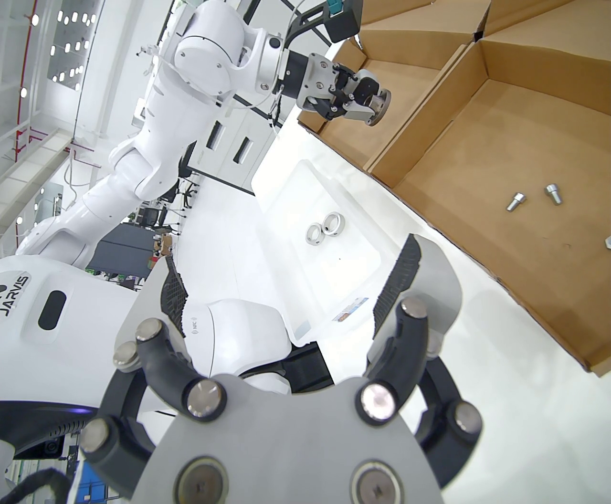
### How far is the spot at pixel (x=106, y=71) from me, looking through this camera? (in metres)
~4.98 m

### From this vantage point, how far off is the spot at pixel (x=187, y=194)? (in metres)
~4.36 m

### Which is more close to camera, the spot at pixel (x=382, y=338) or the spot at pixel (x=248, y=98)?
The spot at pixel (x=382, y=338)

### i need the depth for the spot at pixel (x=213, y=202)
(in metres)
~3.95 m

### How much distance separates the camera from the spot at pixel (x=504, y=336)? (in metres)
~0.23 m

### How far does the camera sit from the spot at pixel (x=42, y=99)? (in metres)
~4.85 m

